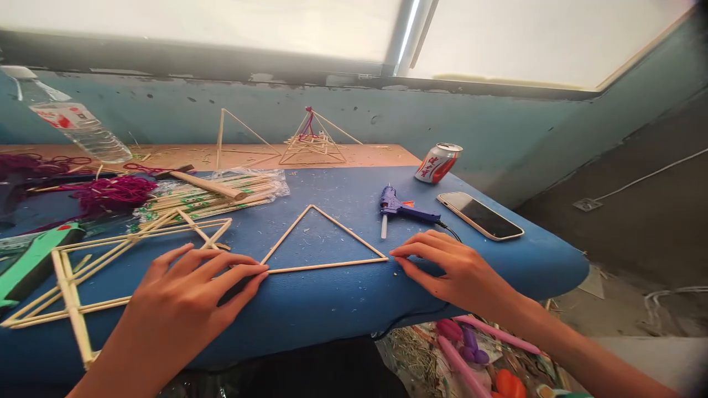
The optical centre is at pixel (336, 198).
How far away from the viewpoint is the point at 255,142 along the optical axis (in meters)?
0.63

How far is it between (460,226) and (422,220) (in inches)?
2.83

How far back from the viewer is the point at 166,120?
0.52 meters

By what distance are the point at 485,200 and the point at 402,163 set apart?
0.25m

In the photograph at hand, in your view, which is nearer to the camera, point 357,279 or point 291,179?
point 357,279

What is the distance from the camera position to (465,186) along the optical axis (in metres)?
0.45

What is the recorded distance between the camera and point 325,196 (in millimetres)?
370

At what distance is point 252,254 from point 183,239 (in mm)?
116

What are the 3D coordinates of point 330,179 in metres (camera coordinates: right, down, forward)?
(-0.014, -0.063, 0.428)

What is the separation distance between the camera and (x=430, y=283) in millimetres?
196

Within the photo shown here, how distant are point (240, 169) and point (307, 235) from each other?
0.24 metres

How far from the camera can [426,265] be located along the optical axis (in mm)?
218

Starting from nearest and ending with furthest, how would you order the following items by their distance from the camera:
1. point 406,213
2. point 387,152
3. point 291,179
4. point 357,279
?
point 357,279 → point 406,213 → point 291,179 → point 387,152

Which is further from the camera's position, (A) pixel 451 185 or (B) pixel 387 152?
(B) pixel 387 152

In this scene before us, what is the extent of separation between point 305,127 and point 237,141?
30.2 cm

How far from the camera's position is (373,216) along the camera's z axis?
0.33 meters

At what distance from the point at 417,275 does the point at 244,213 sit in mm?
296

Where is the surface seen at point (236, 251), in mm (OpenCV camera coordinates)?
(-143, 100, 252)

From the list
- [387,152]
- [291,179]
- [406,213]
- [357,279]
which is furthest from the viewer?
[387,152]

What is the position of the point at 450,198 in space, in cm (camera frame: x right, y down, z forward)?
(24.7, -0.1, 37.6)

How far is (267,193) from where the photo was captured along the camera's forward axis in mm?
351

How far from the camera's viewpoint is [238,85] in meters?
0.48
